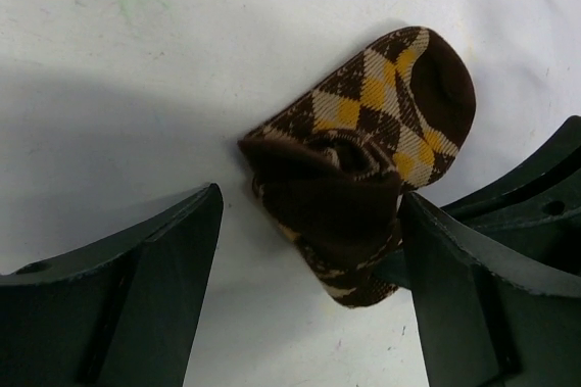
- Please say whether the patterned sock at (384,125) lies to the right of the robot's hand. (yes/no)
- Yes
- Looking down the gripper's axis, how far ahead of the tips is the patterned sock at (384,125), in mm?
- I'd say 51 millimeters.
